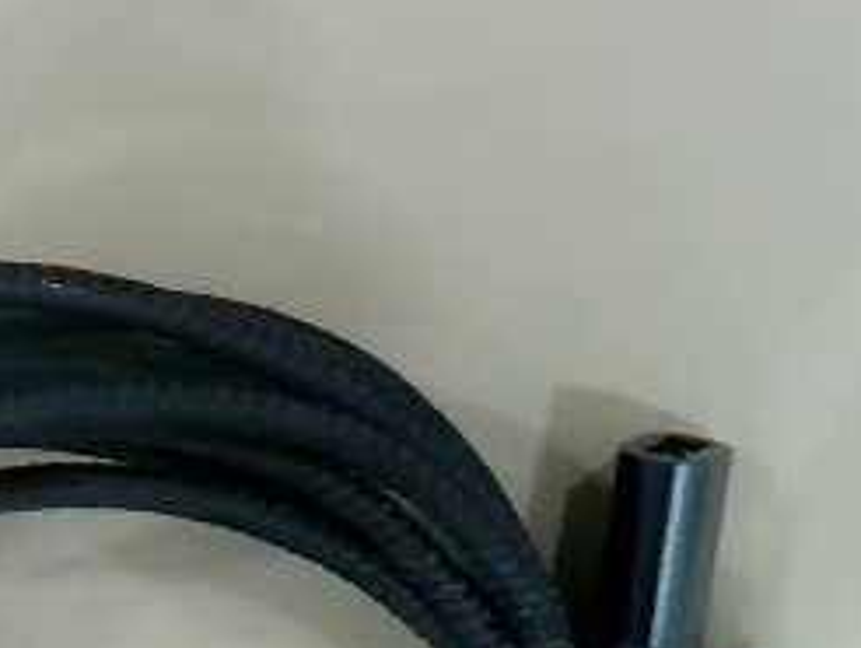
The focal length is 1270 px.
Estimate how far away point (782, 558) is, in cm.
14.9
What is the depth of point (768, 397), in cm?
14.2
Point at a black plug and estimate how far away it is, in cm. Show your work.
Pixel: (663, 537)
Endpoints: (596, 591), (707, 604)
Size in the image = √((707 - 596)² + (604 - 591)²) = 112 px
True size ≈ 1.2 cm
Depth = focal length · true size / size in the image = 1270 · 1.2 / 112 = 13.6 cm
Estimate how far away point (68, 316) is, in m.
0.122
